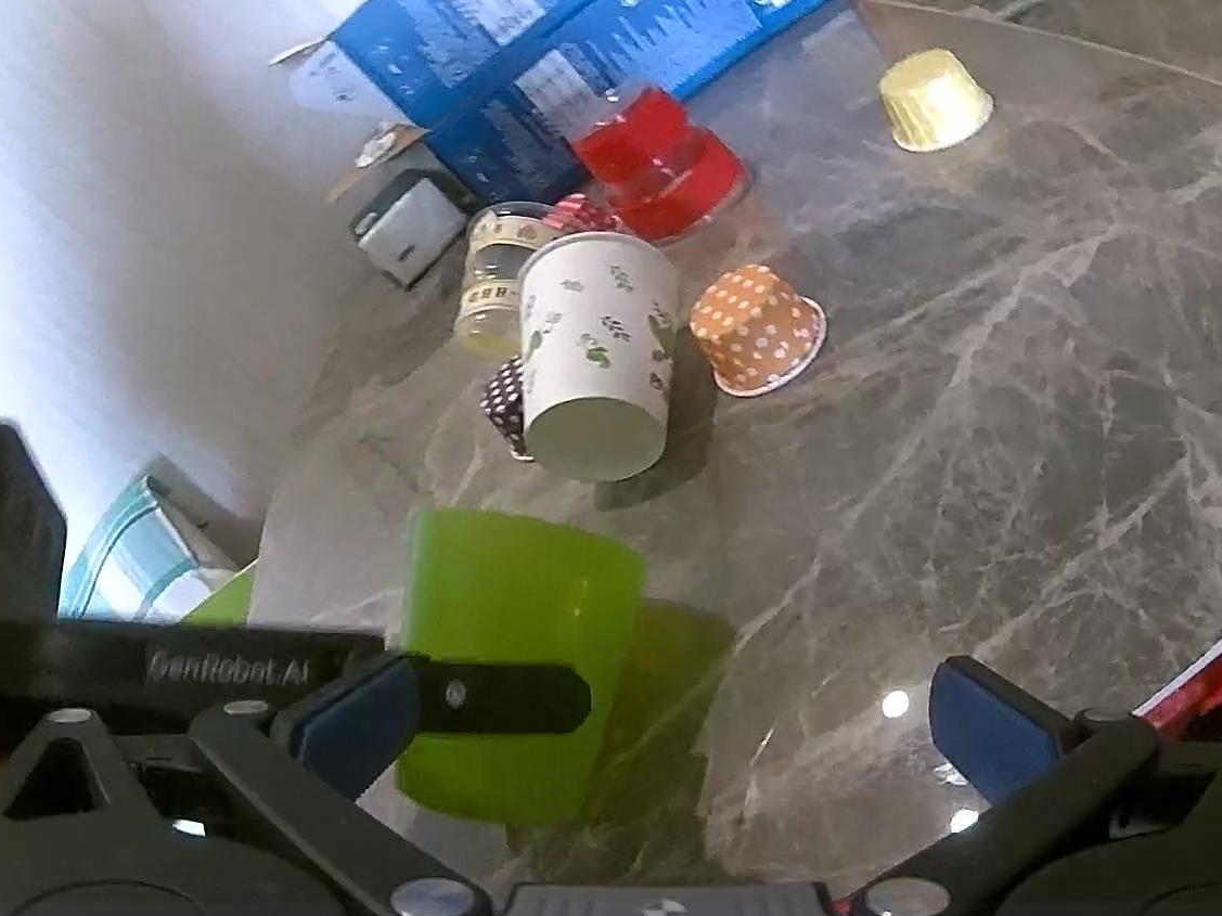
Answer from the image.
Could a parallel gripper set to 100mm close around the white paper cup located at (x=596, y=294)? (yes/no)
Yes.

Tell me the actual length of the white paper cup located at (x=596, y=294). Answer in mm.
Around 98mm, longest side.

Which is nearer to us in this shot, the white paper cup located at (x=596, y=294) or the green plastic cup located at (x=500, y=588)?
That's the green plastic cup.

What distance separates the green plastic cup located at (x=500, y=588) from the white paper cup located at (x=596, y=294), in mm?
Approximately 134mm.

